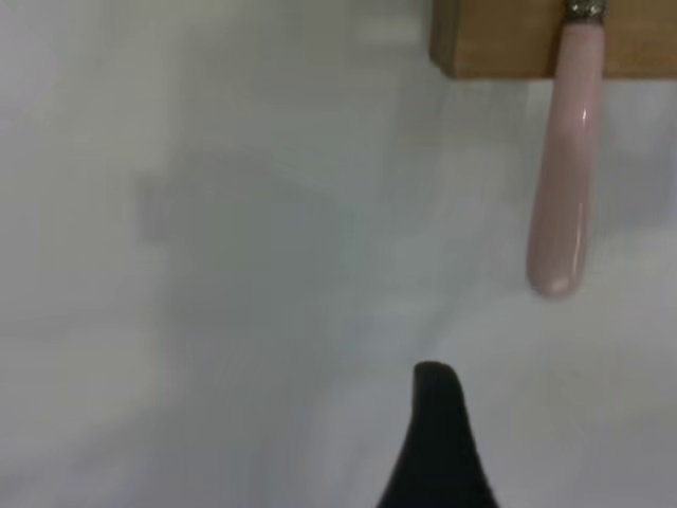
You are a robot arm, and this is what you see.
Which is nearest the camera out of pixel (580, 152) and pixel (267, 66)? Use a full sentence.
=> Comparing how far pixel (580, 152) and pixel (267, 66) are from the camera, the nearer is pixel (580, 152).
What's the distance from my viewpoint to pixel (191, 122) in mm? Use a full sentence.
=> Measured from the camera, pixel (191, 122) is 186 millimetres away.
Tell me how far into the scene pixel (219, 256) sits, measured from the camera. Answer in mm. Use a full sentence.
=> Pixel (219, 256) lies at roughly 203 millimetres from the camera.
